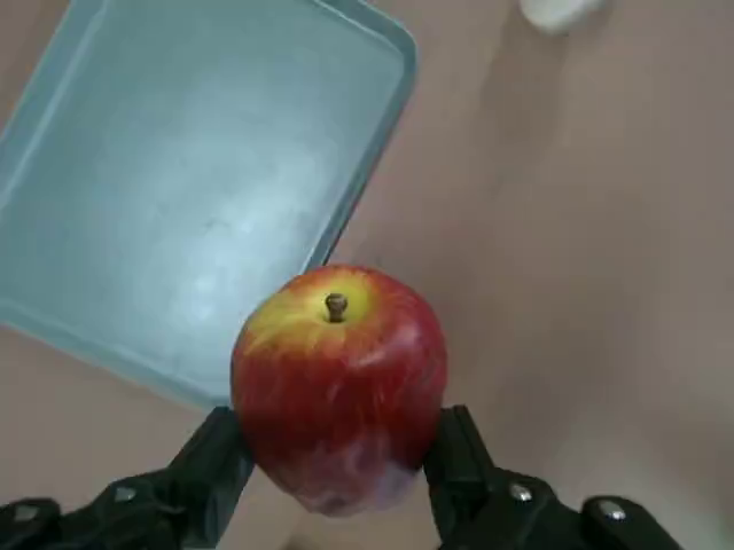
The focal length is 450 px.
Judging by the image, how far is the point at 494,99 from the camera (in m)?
0.385

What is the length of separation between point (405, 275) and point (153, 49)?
0.885 ft

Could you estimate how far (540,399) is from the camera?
402 millimetres

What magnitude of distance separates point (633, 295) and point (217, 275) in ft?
1.223

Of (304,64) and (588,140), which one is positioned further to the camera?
(588,140)

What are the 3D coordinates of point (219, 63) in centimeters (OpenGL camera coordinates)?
(-12.1, 17.3, -35.2)

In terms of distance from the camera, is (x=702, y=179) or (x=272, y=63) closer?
(x=272, y=63)

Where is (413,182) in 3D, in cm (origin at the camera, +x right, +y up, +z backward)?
(3.7, 8.3, -37.8)

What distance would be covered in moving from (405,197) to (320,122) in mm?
94

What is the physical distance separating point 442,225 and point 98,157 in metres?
0.281

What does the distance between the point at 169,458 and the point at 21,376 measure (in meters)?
0.130

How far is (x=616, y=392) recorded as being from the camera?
41.2 cm

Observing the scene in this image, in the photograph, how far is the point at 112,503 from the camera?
0.091 meters

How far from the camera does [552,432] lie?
40.5 cm

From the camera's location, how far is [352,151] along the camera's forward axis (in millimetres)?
370

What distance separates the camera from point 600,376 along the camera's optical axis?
1.342ft

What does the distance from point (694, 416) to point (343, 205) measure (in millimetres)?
391

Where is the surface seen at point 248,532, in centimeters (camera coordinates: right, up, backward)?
(-10.3, -21.3, -37.1)

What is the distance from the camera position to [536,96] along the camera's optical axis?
0.390 meters

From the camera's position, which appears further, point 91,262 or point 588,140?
point 588,140

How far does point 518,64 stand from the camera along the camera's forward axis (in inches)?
15.22
